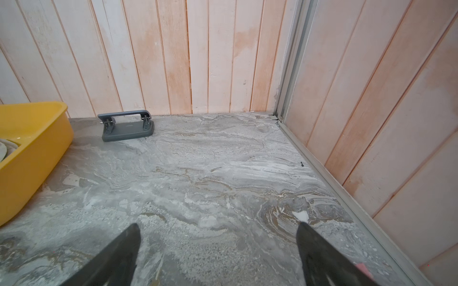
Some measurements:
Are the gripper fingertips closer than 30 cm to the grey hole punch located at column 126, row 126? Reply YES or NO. NO
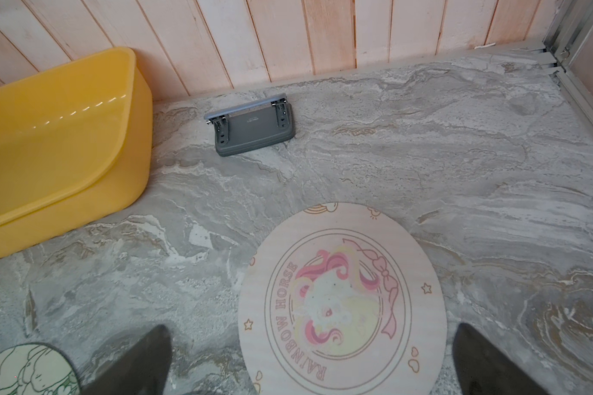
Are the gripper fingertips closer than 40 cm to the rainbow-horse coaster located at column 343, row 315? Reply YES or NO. YES
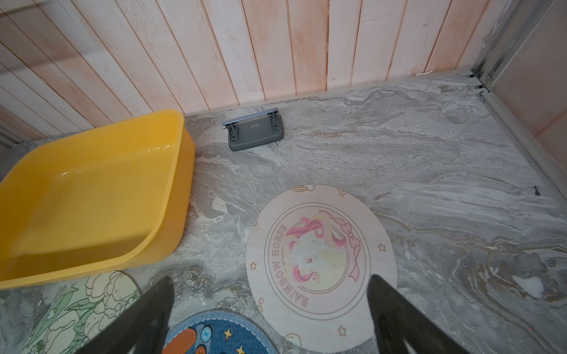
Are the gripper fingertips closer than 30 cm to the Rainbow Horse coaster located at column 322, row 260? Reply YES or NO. YES
